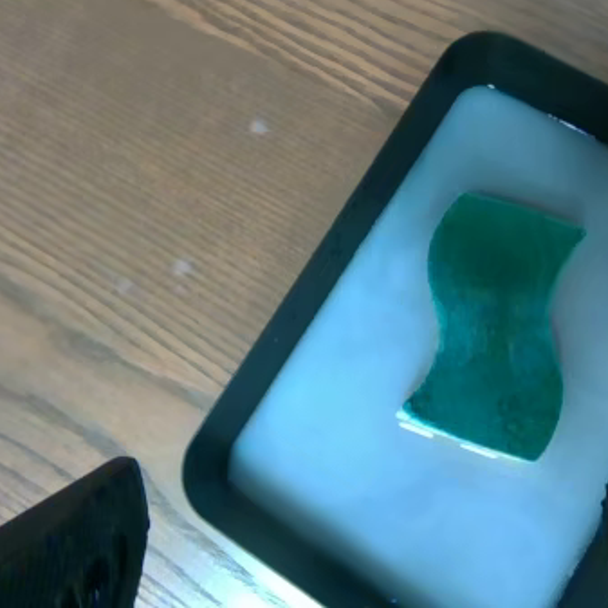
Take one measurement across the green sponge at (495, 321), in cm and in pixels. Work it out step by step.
Physical size ≈ 11.1 cm
Opposite edges: (477, 444), (514, 205)
Apparent size = √((514 - 477)² + (444 - 205)²) = 242 px
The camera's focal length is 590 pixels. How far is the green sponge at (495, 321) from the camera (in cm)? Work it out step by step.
Distance from the camera = focal length × physical size / apparent size = 590 × 11.1 / 242 = 27.1 cm
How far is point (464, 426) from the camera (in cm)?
26.1
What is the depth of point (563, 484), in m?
0.278
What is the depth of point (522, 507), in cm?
27.8
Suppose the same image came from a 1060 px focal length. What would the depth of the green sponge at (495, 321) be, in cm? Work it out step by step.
Distance from the camera = focal length × physical size / apparent size = 1060 × 11.1 / 242 = 48.6 cm
